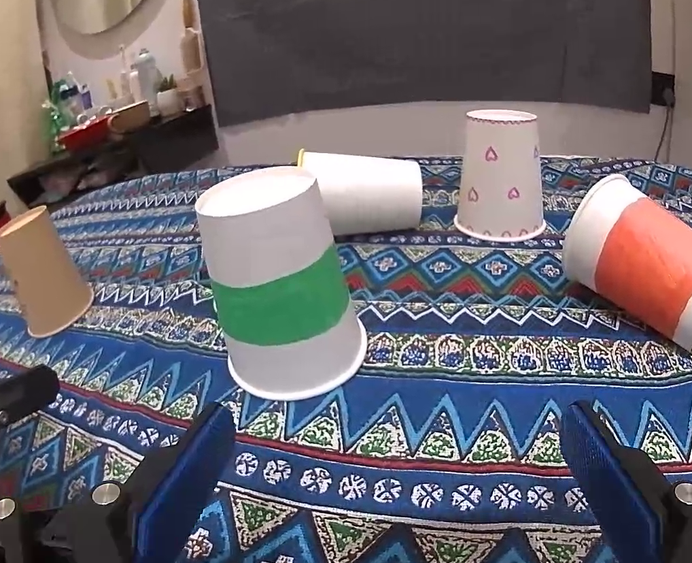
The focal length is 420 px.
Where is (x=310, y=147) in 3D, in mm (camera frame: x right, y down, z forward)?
(-100, -356, 1076)

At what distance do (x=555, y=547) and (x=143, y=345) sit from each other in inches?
9.55

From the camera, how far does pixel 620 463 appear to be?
7.0cm

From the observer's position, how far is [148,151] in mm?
875

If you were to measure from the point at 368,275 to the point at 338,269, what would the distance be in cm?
9.4

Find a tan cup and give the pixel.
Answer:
(43, 274)

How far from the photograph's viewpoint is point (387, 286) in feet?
0.868

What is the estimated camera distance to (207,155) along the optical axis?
1102mm

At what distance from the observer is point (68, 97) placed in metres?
1.045

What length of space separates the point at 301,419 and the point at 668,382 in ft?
0.584

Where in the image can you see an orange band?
(655, 263)

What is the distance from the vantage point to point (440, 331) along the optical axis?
0.216m

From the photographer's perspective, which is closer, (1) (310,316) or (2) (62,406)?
(1) (310,316)

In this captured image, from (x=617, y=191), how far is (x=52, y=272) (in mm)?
380

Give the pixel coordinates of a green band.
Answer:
(281, 287)

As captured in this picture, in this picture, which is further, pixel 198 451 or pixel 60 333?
pixel 60 333

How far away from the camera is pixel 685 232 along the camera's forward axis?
0.159 meters

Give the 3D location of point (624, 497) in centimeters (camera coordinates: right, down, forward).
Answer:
(5.6, 4.5, 6.3)

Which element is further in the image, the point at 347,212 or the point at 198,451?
the point at 347,212

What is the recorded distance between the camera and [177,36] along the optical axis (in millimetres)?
980
